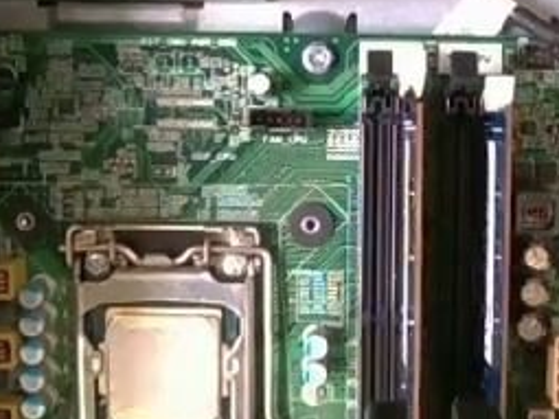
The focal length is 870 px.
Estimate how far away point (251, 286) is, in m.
0.224
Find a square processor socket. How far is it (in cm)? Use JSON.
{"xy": [158, 380], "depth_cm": 22.5}
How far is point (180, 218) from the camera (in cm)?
22.7
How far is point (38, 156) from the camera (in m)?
0.226
